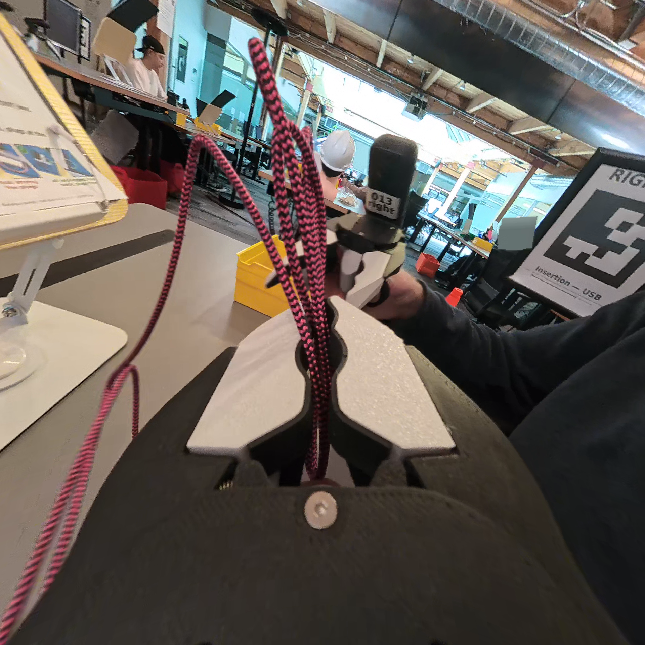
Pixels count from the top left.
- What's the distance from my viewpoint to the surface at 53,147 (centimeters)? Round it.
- 27 centimeters
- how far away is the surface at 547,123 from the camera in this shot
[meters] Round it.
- 3.53 meters
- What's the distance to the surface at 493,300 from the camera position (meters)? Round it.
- 2.32 meters
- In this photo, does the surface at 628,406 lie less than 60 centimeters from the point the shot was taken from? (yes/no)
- yes
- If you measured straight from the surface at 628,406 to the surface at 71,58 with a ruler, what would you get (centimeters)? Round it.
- 417 centimeters
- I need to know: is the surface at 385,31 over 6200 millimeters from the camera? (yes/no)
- no
